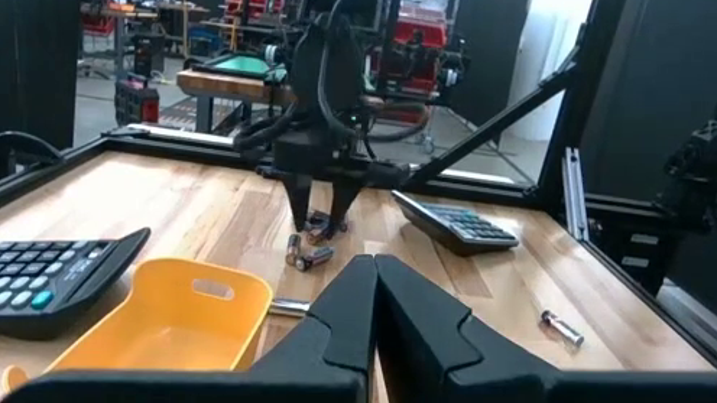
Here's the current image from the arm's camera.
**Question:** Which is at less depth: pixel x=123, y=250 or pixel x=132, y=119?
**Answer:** pixel x=123, y=250

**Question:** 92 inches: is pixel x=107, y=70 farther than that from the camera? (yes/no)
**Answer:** Yes

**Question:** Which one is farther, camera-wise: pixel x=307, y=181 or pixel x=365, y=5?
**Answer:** pixel x=307, y=181

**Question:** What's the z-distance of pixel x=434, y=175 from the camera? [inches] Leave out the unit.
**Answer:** 30.4

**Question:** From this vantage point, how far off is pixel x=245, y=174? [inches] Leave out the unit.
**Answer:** 29.1

